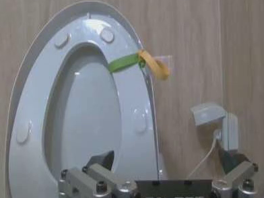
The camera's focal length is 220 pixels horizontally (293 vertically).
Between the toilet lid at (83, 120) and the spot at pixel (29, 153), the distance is 14.8 cm.
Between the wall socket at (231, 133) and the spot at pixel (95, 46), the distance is 52.6 cm.
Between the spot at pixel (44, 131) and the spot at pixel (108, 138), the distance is 16.7 cm.
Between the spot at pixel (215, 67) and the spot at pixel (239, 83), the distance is 18.1 cm.
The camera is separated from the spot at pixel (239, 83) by 72.2 cm.
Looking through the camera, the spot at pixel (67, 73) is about 64.5 cm away.
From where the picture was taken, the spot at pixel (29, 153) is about 58.1 cm away.
